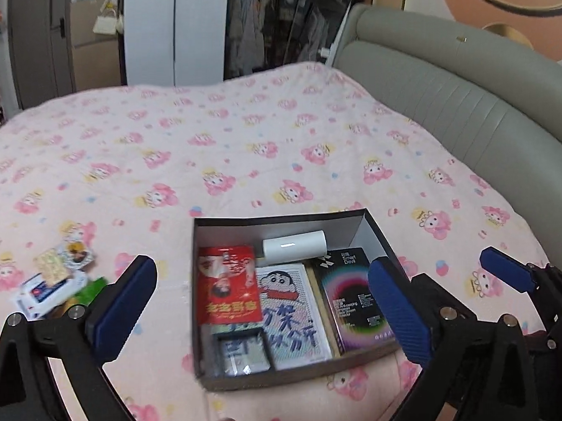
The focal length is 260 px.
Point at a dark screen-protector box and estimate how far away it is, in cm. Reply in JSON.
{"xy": [353, 296], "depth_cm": 35.7}
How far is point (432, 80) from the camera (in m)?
0.742
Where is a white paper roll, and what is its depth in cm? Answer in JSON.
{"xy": [295, 244], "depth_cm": 39.8}
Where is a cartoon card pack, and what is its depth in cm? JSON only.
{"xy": [291, 313], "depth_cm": 33.2}
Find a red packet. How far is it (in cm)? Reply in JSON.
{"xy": [228, 286], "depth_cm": 36.1}
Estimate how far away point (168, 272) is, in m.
0.400
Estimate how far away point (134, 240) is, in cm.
44.0
